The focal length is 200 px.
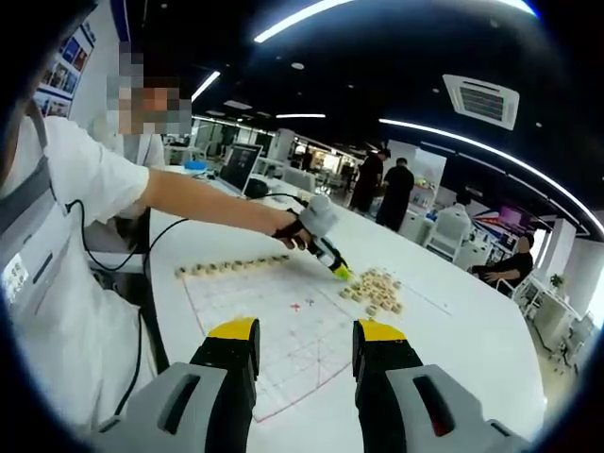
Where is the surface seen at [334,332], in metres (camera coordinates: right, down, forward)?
(0.048, 0.174, 0.299)

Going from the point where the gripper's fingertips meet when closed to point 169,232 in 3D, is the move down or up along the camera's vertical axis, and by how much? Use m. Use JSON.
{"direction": "up", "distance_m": 0.045}

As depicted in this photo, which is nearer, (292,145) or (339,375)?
(339,375)

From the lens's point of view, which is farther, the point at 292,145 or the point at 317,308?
the point at 292,145

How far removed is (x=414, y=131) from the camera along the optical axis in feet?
13.084

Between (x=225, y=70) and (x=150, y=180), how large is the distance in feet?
13.696

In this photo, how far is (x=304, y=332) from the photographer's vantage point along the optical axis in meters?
0.285

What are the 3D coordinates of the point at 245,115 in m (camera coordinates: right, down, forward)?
(-1.772, -3.352, 5.046)

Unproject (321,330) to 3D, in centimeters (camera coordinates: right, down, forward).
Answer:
(2.6, 16.8, 29.8)

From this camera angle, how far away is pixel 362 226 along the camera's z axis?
1054 mm

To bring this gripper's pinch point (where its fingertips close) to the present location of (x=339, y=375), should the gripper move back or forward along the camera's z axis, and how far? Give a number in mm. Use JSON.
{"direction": "forward", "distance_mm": 90}

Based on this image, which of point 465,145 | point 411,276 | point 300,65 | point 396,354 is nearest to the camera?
point 396,354

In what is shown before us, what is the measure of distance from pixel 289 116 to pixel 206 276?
5641 millimetres

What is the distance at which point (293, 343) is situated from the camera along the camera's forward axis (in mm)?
259

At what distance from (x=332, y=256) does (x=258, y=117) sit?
233.41 inches

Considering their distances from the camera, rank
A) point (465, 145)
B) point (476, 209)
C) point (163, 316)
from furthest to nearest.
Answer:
point (476, 209), point (465, 145), point (163, 316)

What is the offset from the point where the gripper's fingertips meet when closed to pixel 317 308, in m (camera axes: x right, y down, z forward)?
(0.011, 0.092, 0.222)

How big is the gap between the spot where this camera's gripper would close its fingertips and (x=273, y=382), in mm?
154

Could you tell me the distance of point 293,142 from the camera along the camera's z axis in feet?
16.658

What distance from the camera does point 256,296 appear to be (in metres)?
0.334

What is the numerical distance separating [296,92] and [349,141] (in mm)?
1942

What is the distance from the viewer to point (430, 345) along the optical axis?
0.954ft

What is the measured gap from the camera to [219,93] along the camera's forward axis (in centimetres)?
398.6

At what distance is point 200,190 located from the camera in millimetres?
346

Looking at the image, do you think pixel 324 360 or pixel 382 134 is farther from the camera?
pixel 382 134

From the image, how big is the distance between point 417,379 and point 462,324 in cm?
54.4

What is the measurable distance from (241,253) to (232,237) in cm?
8.7
